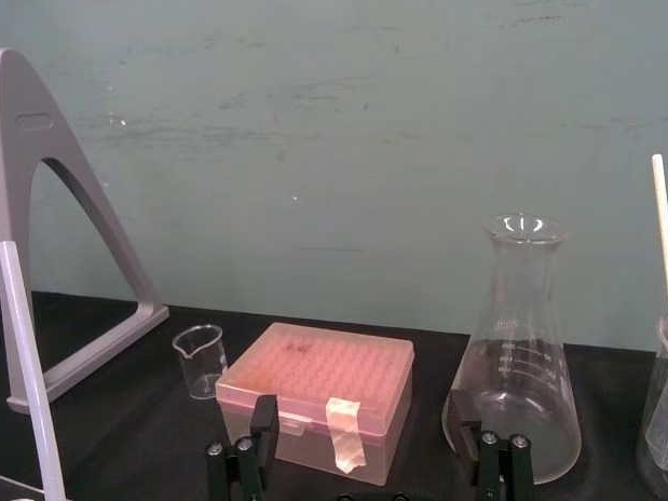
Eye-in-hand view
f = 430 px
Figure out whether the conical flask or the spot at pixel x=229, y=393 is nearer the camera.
Closer: the conical flask

